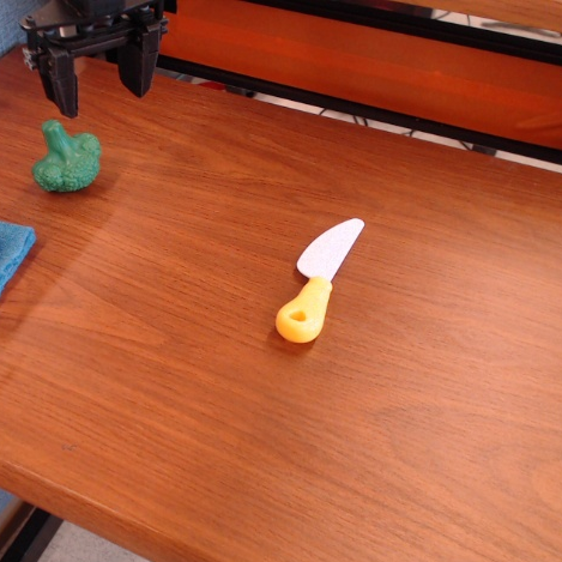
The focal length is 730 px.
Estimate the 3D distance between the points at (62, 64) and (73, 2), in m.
0.038
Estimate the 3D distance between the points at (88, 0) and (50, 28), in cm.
2.8
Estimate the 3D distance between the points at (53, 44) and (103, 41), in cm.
3.7
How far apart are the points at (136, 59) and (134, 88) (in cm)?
2.3
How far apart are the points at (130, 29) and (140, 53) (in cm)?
1.7
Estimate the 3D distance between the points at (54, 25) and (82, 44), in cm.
2.8
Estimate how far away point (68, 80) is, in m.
0.459
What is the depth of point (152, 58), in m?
0.489
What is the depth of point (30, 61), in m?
0.447
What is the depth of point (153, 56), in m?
0.489
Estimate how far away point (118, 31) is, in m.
0.470
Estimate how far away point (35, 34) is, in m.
0.437
